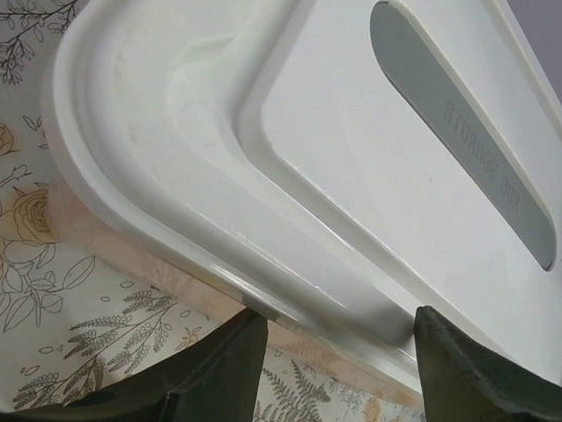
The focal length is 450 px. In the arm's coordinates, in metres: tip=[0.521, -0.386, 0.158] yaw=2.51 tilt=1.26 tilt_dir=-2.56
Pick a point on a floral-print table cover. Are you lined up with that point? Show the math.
Floral-print table cover: at (33, 324)
Spot straight below the gripper: (341, 311)
Offset right in the picture ≈ -0.054 m
Offset up in the picture ≈ 0.000 m
Picture right, in the arm's axes = (cos(yaw), sin(yaw)) = (cos(2.51), sin(2.51)) = (-0.807, 0.590)
Picture up, in the arm's axes = (-sin(yaw), cos(yaw)) = (-0.590, -0.807)
Move = offset right × picture right + offset up × picture up = -0.054 × (-0.807, 0.590) + 0.000 × (-0.590, -0.807) = (0.044, -0.032) m
New position = tip + move = (0.521, -0.386) + (0.044, -0.032) = (0.565, -0.418) m
Distance to move = √(0.044² + (-0.032)²) = 0.054 m
Lined up (within 0.02 m)? 0.054 ≥ 0.02, so no
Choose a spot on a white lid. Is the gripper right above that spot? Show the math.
White lid: at (246, 148)
Spot straight below the gripper: (341, 311)
Offset right in the picture ≈ -0.047 m
Offset up in the picture ≈ 0.039 m
Picture right, in the arm's axes = (cos(yaw), sin(yaw)) = (cos(2.51), sin(2.51)) = (-0.807, 0.590)
Picture up, in the arm's axes = (-sin(yaw), cos(yaw)) = (-0.590, -0.807)
Move = offset right × picture right + offset up × picture up = -0.047 × (-0.807, 0.590) + 0.039 × (-0.590, -0.807) = (0.015, -0.059) m
New position = tip + move = (0.521, -0.386) + (0.015, -0.059) = (0.536, -0.445) m
Distance to move = √(0.015² + (-0.059)²) = 0.061 m
Lined up (within 0.02 m)? 0.061 ≥ 0.02, so no
